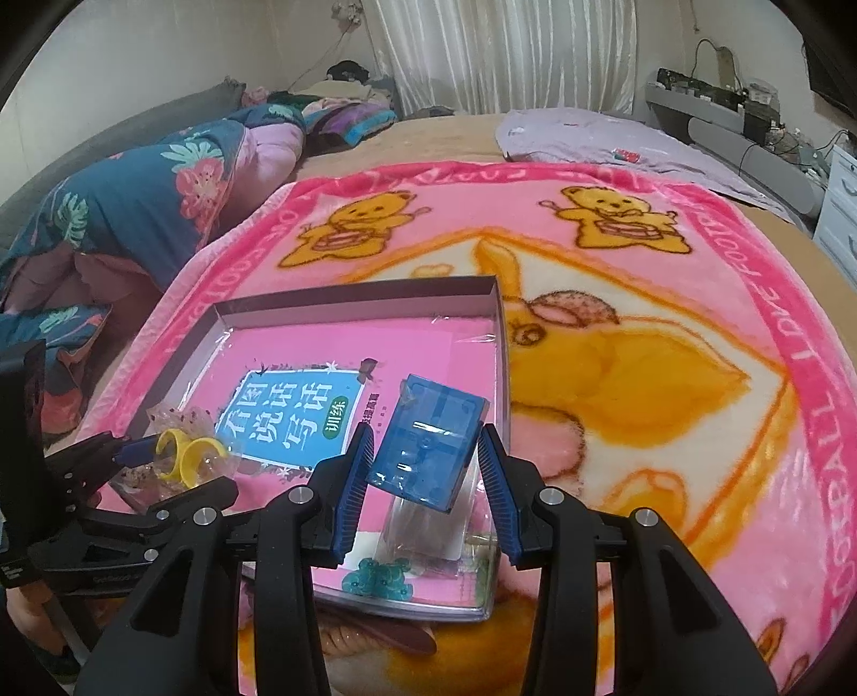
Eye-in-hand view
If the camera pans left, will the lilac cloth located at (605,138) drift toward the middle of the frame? no
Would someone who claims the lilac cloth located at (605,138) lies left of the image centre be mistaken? yes
